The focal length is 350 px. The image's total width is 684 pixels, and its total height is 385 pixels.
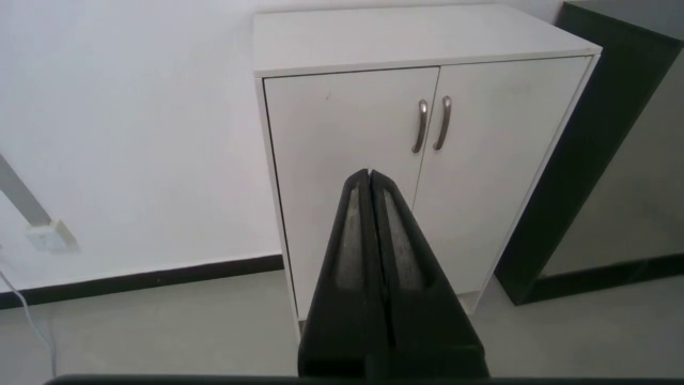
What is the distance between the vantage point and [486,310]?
1122 millimetres

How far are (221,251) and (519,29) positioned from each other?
3.166 ft

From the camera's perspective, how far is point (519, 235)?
3.429 ft

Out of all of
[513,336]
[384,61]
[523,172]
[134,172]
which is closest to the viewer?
[384,61]

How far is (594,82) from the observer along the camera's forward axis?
2.441 ft

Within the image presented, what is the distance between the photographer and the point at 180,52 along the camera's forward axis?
2.331ft

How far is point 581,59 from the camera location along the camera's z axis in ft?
1.845

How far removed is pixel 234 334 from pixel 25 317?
65.6 centimetres

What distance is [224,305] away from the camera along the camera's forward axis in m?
1.101

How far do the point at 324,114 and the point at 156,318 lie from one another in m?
0.920

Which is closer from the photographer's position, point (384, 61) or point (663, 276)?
point (384, 61)

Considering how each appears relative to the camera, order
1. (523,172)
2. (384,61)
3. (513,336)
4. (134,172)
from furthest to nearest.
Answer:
(513,336) → (134,172) → (523,172) → (384,61)

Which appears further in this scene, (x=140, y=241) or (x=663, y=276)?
(x=663, y=276)

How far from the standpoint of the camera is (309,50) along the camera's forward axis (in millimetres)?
513

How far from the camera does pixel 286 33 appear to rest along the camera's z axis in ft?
1.909

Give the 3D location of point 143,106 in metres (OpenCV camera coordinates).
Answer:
(-0.438, -0.199, 0.764)

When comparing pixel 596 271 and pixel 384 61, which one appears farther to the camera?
pixel 596 271

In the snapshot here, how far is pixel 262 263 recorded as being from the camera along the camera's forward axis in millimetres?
1159

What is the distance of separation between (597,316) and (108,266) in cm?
154.7

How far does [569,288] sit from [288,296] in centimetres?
91.4

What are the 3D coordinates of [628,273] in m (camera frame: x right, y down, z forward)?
(0.965, 0.259, 1.167)

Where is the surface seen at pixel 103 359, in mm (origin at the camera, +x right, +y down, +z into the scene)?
(-684, 466, 984)

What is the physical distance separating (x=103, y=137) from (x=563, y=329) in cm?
138.7
